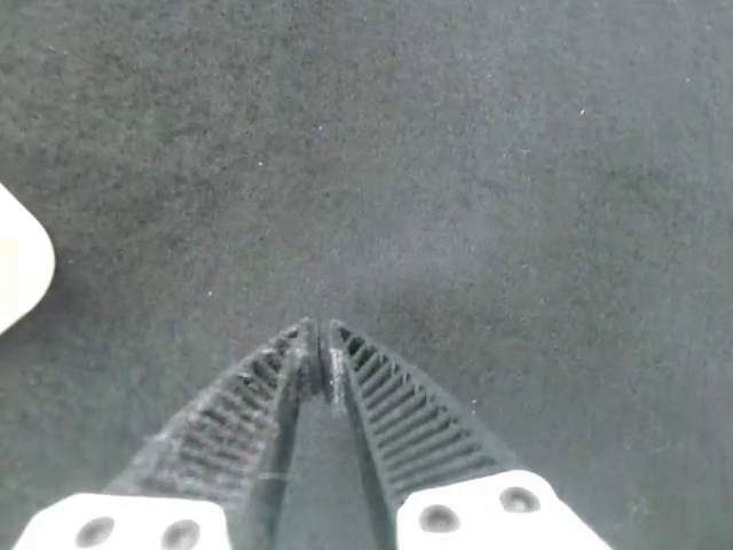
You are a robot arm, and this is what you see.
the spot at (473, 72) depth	18.6 cm
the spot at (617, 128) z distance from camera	19.2 cm
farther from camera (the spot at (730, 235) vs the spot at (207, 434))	the spot at (730, 235)
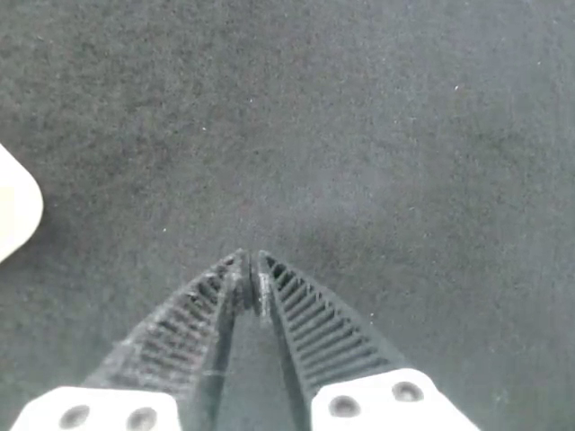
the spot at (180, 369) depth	8.6 cm
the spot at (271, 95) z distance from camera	17.6 cm
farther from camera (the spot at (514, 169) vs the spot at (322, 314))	the spot at (514, 169)
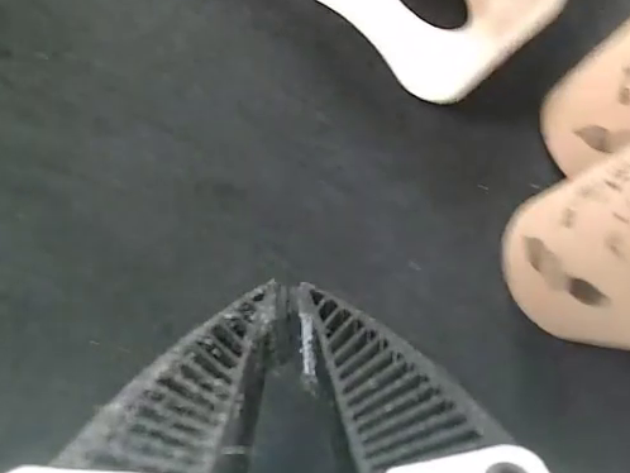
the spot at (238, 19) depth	19.5 cm
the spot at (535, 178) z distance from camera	22.2 cm
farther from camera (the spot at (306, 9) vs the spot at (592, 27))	the spot at (592, 27)
